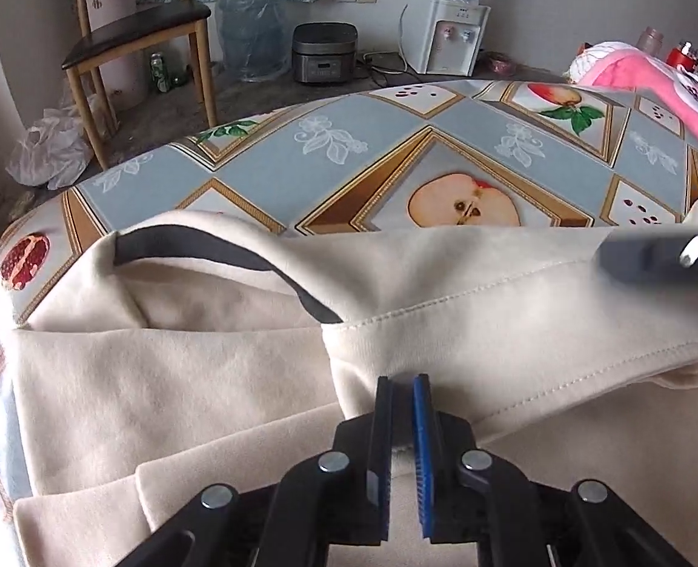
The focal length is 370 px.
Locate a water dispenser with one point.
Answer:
(448, 20)

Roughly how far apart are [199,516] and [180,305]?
0.108 meters

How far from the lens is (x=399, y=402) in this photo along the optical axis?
0.370 feet

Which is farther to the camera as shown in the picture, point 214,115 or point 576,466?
point 214,115

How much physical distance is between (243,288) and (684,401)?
0.220m

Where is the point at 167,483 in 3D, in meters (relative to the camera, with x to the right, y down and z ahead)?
(-0.060, 0.062, 0.097)

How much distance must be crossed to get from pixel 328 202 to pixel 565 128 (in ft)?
0.730

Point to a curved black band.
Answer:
(249, 261)

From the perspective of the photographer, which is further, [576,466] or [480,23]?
[480,23]

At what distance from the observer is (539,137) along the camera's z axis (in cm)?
25.4

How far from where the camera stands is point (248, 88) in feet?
4.036

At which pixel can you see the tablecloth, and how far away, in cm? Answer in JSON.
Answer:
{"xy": [369, 153], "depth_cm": 22.9}

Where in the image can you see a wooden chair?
(139,26)

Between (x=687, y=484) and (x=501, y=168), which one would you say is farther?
(x=501, y=168)

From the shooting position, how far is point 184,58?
48.33 inches

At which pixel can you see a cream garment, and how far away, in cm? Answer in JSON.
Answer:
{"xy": [515, 317], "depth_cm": 12.5}

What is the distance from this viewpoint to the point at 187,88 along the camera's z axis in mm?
1258

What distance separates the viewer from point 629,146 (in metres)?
0.249

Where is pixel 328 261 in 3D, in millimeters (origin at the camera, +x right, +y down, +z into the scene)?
(-8, -8, 138)

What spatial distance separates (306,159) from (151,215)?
101mm

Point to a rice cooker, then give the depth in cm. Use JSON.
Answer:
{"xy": [324, 54], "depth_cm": 110.8}

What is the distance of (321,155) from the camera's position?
0.743 ft

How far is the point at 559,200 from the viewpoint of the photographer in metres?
0.213
